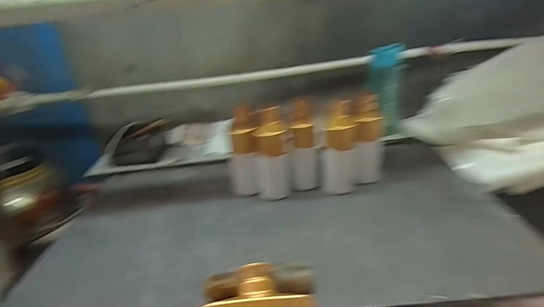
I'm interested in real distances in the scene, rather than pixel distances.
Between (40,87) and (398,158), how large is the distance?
100.2 cm

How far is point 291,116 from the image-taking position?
1.922 feet

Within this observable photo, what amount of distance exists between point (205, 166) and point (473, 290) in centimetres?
59.1

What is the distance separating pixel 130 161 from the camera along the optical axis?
71.1 centimetres

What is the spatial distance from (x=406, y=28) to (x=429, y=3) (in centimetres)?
7.6

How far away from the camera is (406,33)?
2.838 feet

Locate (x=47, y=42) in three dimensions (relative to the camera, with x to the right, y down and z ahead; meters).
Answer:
(-0.598, -0.295, 0.814)

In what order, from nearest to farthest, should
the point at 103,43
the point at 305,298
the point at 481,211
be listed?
the point at 305,298 < the point at 481,211 < the point at 103,43

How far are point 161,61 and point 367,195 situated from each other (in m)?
0.642

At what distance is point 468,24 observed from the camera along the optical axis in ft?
2.728

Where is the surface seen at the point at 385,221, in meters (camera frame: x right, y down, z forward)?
(0.194, 0.116, 0.523)

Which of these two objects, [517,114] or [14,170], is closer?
[14,170]

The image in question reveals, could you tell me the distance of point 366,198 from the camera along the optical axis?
576 mm

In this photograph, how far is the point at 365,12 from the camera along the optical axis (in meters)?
0.856

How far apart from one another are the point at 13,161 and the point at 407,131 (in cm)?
88.2

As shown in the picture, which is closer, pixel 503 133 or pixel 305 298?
pixel 305 298

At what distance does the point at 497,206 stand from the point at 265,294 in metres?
0.443

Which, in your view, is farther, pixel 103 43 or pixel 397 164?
pixel 397 164

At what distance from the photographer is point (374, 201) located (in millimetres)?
568

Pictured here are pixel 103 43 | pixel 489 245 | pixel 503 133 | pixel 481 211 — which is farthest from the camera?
pixel 103 43

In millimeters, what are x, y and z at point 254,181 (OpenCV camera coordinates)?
(-33, 54, 574)

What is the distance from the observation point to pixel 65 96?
29.65 inches

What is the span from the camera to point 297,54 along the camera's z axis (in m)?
0.882
